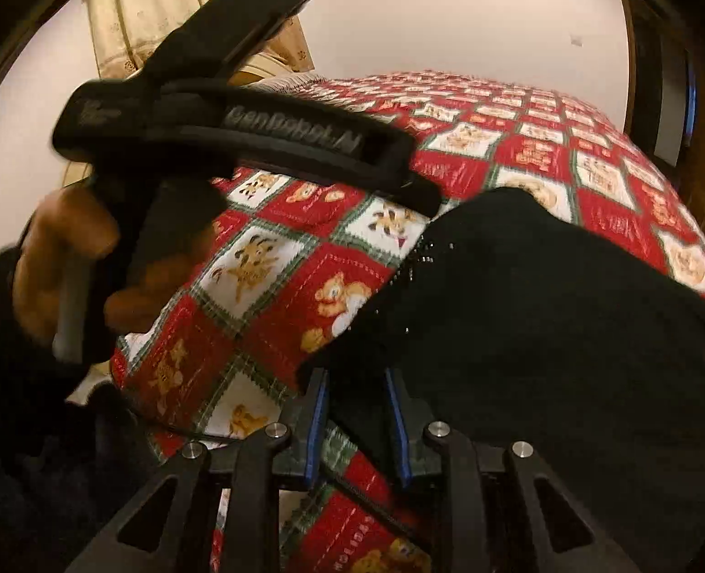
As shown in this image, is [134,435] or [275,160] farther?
[134,435]

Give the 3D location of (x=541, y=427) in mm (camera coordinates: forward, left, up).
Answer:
(84, -78, -56)

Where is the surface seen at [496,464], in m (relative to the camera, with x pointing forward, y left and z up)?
(0.061, -0.042, -0.050)

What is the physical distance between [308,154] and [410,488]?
9.2 centimetres

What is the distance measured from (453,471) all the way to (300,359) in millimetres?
99

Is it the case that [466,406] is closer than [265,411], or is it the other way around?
[466,406]

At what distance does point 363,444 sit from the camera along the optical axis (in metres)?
0.102

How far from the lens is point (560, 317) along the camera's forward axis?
0.107 meters

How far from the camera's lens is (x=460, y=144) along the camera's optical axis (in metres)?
0.300

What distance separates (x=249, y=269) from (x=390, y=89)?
80.7 cm

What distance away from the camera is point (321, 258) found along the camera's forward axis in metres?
0.189

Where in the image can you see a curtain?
[137, 27]

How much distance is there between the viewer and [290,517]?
0.087m

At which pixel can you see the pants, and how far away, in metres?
(532,319), 0.110 metres

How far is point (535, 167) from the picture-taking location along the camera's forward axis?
0.775 ft

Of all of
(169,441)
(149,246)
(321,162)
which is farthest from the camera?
(169,441)

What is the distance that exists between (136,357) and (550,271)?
277 mm

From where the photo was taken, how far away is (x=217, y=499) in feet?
0.187

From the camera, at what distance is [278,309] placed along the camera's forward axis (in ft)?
0.542
